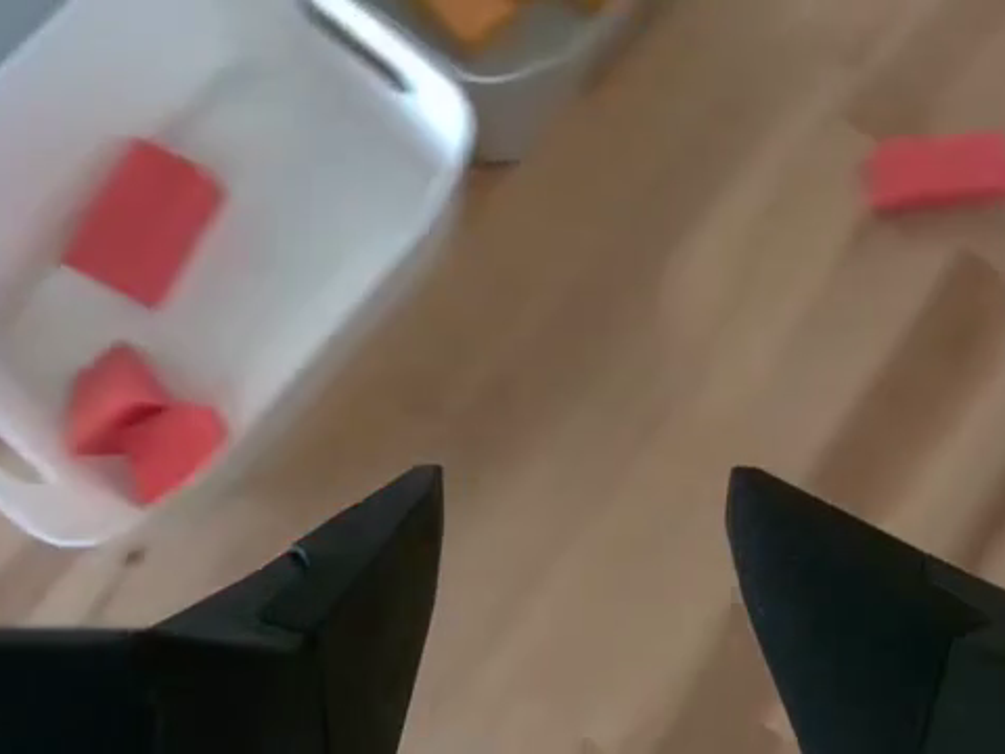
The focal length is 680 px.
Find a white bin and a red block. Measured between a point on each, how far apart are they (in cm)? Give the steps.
White bin: pixel (300, 97), depth ≈ 30.7 cm
Red block: pixel (149, 210), depth ≈ 28.0 cm
Gap in the image plane ≈ 7.9 cm
Depth gap = 30.7 - 28.0 = 2.7 cm
Straight-line distance = sqrt(gap in the image plane^2 + depth gap^2) = sqrt(7.9^2 + 2.7^2) = 8.3 cm
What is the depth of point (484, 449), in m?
0.29
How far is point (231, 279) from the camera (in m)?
0.30
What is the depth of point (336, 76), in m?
0.29
